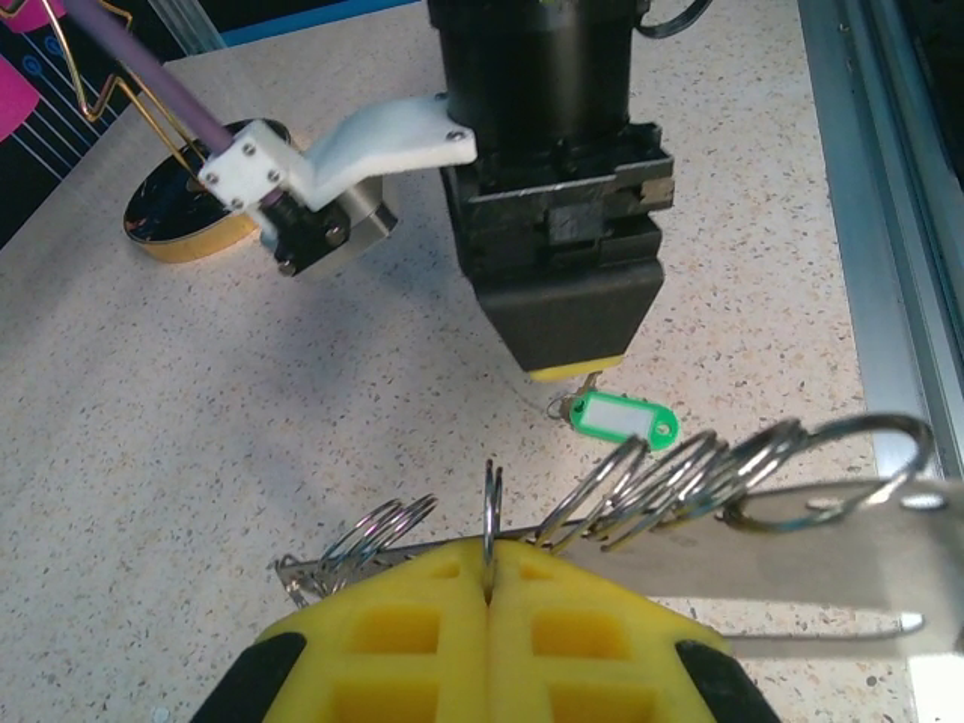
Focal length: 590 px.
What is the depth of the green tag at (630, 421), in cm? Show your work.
True span: about 4.8 cm
Edge pixels: (572, 409), (678, 432)
Span in the image = sqrt((678 - 572)^2 + (432 - 409)^2) = 108 px
Depth = focal length * true span / span in the image = 590 * 4.8 / 108 = 26.2 cm
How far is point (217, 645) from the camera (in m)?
0.261
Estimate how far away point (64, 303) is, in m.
0.472
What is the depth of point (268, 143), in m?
0.171
